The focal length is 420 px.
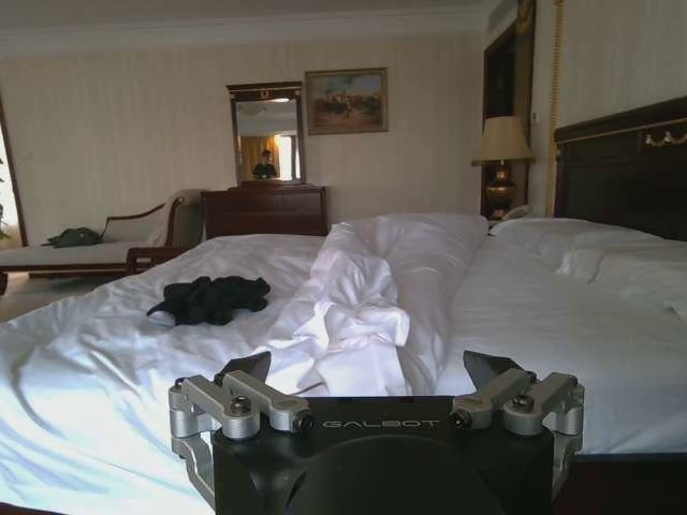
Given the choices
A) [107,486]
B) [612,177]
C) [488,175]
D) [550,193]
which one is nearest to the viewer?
[107,486]

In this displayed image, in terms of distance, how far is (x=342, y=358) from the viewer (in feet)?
2.211

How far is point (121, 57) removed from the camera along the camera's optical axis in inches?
161.14

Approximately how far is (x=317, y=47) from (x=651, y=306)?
3.805 meters

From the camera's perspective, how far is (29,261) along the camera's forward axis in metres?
3.755

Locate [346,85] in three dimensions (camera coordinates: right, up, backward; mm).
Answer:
(14, 1712, -4087)

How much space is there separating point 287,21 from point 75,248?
288.7cm

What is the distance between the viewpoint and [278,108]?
161.77 inches

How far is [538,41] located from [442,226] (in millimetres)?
2186

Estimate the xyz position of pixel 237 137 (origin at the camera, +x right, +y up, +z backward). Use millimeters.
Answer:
(-1053, 1225, -4165)

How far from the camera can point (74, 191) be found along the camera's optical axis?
4345 millimetres

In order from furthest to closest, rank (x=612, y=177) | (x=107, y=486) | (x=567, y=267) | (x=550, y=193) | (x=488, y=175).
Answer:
(x=488, y=175)
(x=550, y=193)
(x=612, y=177)
(x=567, y=267)
(x=107, y=486)

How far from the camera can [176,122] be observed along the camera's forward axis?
419.7 cm

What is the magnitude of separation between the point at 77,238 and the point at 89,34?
1971mm

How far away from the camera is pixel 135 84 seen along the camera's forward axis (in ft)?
13.574

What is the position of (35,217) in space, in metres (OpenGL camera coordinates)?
(-3.233, 0.470, -4.405)

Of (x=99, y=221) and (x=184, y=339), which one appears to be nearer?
(x=184, y=339)

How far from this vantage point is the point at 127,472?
78.1cm

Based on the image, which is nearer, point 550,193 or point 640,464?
point 640,464

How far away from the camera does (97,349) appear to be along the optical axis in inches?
35.48

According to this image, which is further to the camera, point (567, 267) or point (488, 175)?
point (488, 175)

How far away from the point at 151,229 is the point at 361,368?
13.678 ft

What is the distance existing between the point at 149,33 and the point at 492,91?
329.7 cm
